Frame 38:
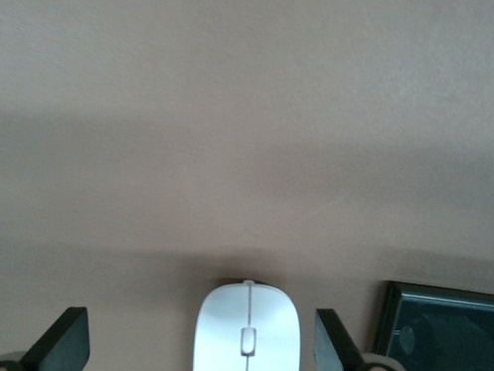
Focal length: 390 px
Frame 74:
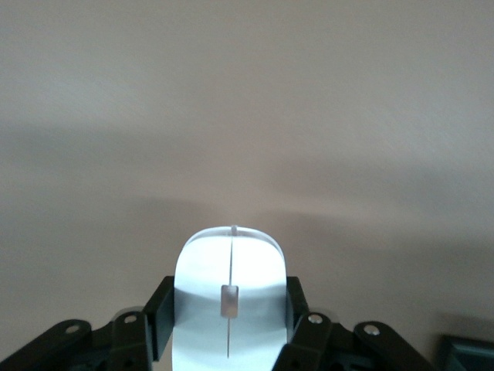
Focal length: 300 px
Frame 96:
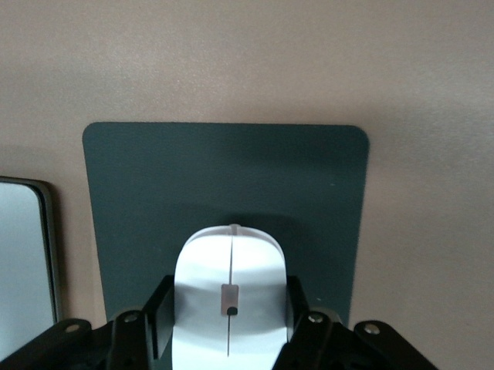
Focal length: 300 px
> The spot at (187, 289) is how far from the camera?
5.3 in
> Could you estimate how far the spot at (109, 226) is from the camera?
7.2 in
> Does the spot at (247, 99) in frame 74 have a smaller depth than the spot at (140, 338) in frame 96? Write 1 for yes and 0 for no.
0
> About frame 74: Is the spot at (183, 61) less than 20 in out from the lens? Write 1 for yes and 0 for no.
1
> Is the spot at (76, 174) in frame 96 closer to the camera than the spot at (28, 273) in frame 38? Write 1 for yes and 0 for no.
1
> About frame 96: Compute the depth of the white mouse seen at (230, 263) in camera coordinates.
5.2 in
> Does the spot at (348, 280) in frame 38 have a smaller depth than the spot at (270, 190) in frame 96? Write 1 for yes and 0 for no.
0
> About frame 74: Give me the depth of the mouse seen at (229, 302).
5.2 in
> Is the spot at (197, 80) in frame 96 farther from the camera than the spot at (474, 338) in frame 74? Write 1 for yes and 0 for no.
0
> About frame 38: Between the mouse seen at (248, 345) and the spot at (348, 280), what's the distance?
2.6 in
